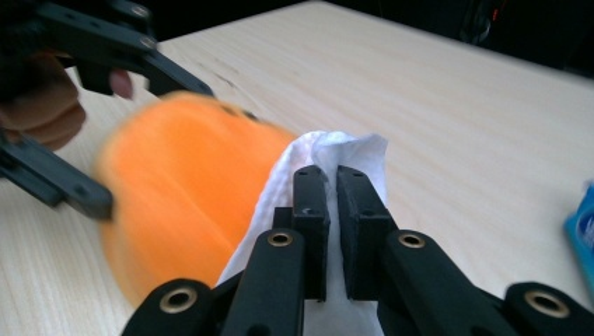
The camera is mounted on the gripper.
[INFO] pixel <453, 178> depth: 10.2 in.
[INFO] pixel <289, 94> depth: 14.4 in.
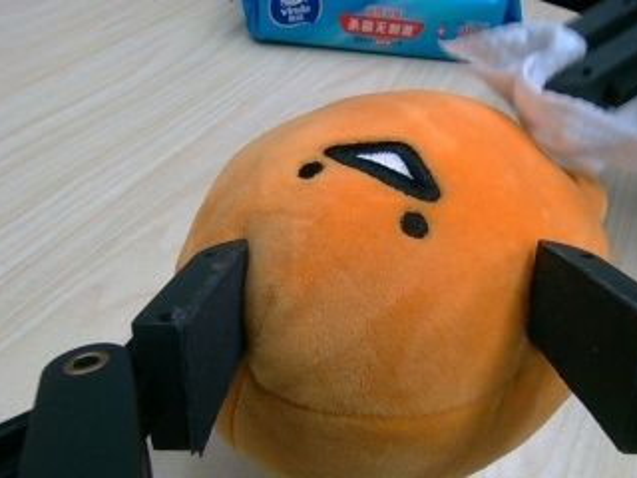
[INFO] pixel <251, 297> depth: 3.4 in.
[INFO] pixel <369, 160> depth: 3.7 in.
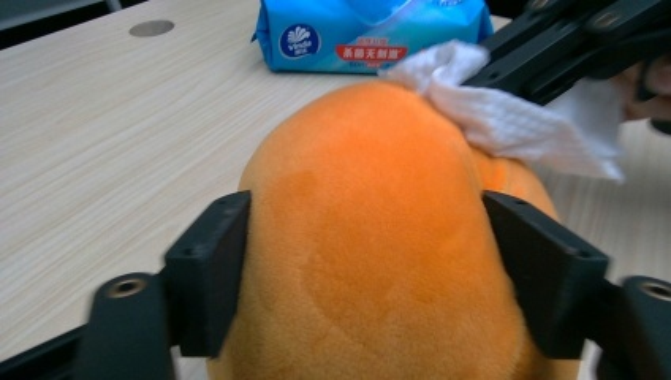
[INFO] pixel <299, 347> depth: 2.9 in.
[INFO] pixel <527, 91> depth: 4.6 in.
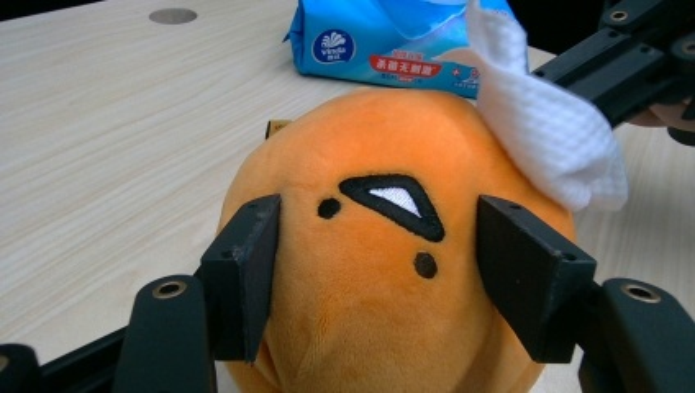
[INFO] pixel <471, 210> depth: 3.7 in.
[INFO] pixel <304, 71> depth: 12.4 in.
